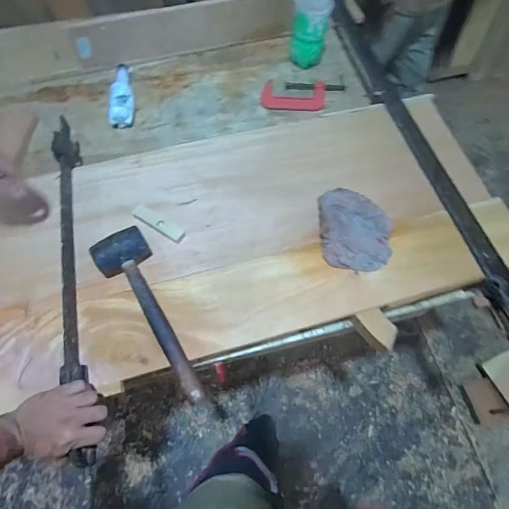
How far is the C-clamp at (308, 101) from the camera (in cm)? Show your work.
Opposite edges: (263, 87), (344, 90)
Actual size ≈ 21.8 cm
Size in pixels = √((344 - 263)² + (90 - 87)²) = 81 px
Focal length ≈ 350 px
Distance from the camera = focal length × actual size / size in pixels = 350 × 21.8 / 81 = 94.2 cm
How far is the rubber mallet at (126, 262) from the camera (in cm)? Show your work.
Opposite edges: (111, 234), (196, 404)
Actual size ≈ 33.0 cm
Size in pixels = √((196 - 111)² + (404 - 234)²) = 190 px
Distance from the camera = focal length × actual size / size in pixels = 350 × 33.0 / 190 = 60.8 cm
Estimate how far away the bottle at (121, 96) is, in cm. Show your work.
Opposite edges: (121, 64), (121, 129)
Actual size ≈ 16.8 cm
Size in pixels = 129 - 64 = 65 px
Distance from the camera = focal length × actual size / size in pixels = 350 × 16.8 / 65 = 90.5 cm
